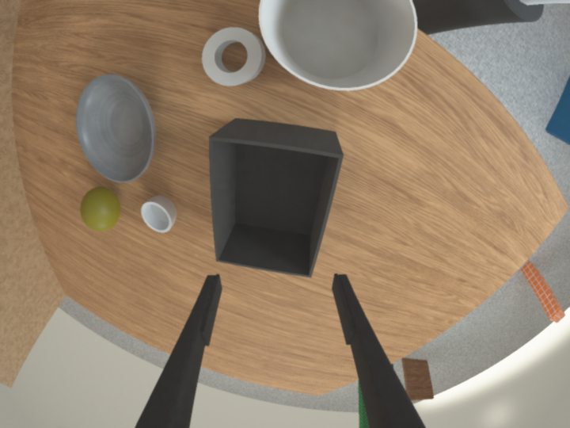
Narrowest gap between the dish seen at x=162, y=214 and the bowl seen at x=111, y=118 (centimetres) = 3.9
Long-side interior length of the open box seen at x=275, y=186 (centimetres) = 13.1
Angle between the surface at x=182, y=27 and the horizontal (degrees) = 0
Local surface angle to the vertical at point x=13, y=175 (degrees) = 0
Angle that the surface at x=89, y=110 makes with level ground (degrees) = 43
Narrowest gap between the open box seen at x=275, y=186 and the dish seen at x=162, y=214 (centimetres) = 8.1
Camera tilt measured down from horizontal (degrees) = 56
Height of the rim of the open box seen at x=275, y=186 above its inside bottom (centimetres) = 6.9
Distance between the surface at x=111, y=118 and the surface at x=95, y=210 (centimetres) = 12.4
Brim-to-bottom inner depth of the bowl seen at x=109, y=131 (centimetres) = 3.2
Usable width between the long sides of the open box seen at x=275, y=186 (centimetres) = 9.9
